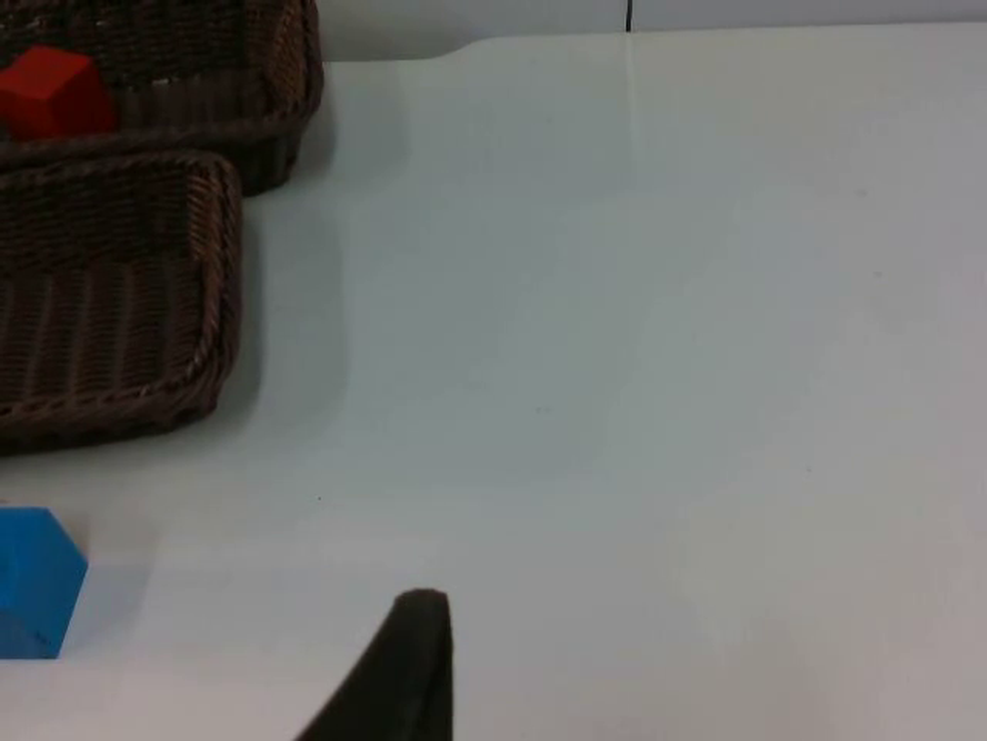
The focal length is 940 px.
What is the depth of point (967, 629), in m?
0.41
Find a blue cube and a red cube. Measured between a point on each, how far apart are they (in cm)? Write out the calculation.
Blue cube: pixel (42, 567), depth ≈ 40.4 cm
Red cube: pixel (53, 91), depth ≈ 58.2 cm
Offset in the image plane ≈ 27.1 cm
Depth offset = 58.2 − 40.4 = 17.8 cm
Straight-line distance = √(offset in the image plane² + depth offset²) = √(27.1² + 17.8²) = 32.4 cm
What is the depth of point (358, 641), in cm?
41.4
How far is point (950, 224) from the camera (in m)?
0.57
